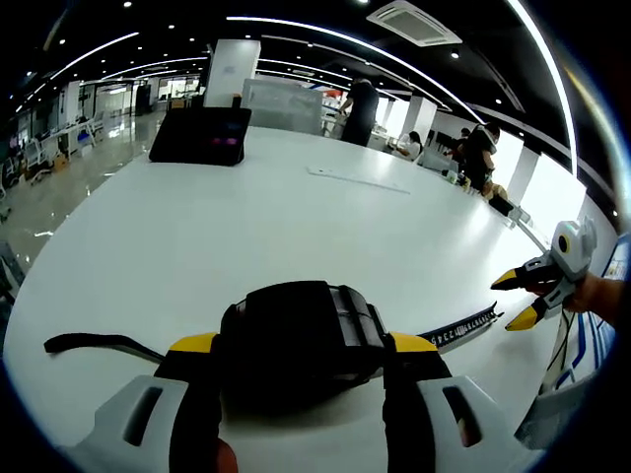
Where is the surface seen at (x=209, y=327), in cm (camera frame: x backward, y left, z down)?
(-14.3, 8.0, 7.1)

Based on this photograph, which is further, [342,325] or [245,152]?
[245,152]

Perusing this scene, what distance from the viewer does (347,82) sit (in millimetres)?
5356

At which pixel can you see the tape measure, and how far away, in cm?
(297, 330), 7.2 cm

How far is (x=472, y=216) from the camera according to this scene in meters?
0.642

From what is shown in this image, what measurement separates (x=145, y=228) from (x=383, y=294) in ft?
0.991

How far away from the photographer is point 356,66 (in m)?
4.439

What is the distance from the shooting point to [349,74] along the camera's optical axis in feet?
16.686

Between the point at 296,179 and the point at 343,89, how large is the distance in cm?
698.5

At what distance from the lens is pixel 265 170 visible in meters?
0.428

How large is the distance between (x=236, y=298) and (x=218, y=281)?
2.6cm

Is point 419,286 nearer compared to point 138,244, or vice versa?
point 138,244

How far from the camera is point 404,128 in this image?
504.7cm

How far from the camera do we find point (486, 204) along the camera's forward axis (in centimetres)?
110.3

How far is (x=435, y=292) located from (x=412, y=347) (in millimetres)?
195

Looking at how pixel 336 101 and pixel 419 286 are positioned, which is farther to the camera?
pixel 336 101

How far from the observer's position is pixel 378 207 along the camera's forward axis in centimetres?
40.8

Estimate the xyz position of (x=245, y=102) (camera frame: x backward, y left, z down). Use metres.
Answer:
(-0.873, 0.329, -0.704)
